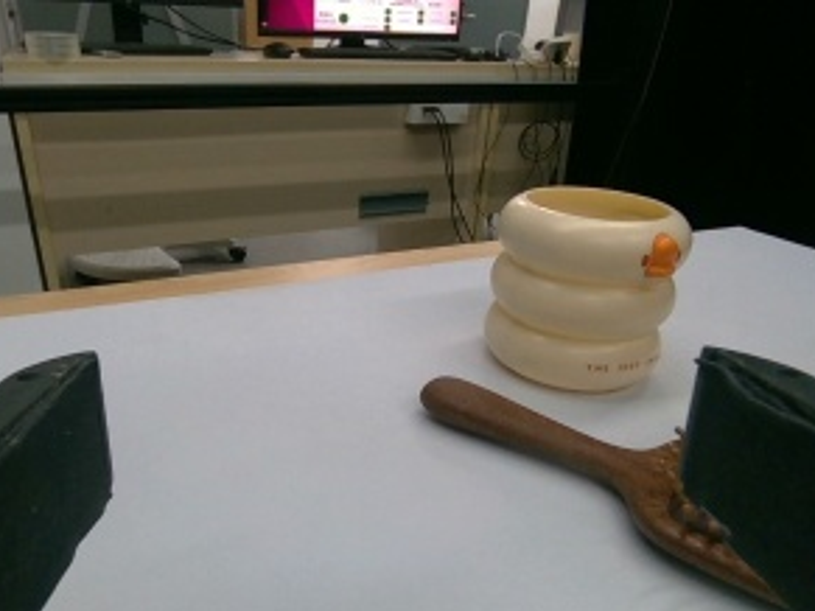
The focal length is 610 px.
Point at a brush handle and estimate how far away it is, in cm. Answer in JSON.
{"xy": [463, 404], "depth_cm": 30.4}
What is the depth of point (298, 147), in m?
1.50
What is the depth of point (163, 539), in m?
0.24
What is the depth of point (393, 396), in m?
0.34
